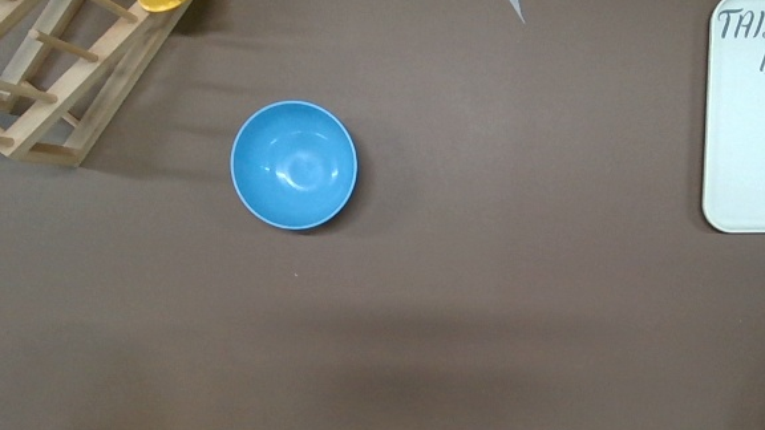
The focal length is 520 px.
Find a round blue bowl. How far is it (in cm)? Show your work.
Position in the image: (294, 157)
Edge pixels: (294, 101), (294, 228)
Apparent span = 228 - 101 = 127 px
Physical span ~ 13.6 cm
Depth = focal length * physical span / apparent span = 520 * 13.6 / 127 = 55.7 cm
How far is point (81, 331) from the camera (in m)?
0.618
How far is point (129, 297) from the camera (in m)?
0.613
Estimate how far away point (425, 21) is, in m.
0.575
